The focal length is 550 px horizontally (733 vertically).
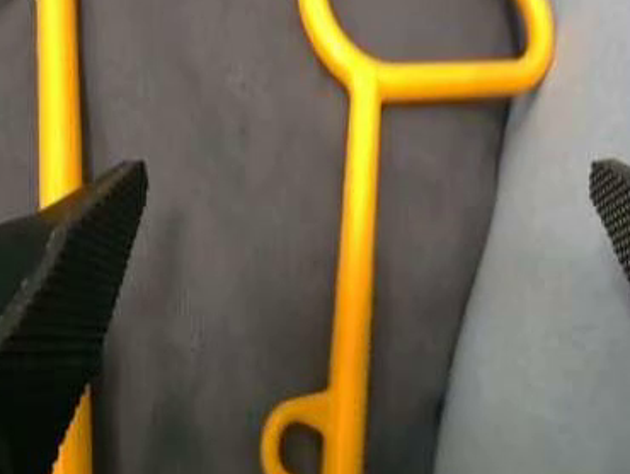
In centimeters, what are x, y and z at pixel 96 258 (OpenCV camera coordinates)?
(-3.9, 0.3, 9.9)

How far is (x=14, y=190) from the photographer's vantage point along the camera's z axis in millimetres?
179

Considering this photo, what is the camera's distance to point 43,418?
0.274 feet

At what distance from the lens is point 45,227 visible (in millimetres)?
92

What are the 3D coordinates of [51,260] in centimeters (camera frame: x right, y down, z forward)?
(-4.0, 0.3, 8.5)

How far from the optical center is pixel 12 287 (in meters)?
0.081

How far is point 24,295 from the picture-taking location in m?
0.079

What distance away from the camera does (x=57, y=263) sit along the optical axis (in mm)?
85

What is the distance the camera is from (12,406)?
0.246 ft

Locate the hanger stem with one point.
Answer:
(361, 162)

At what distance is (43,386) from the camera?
0.083m
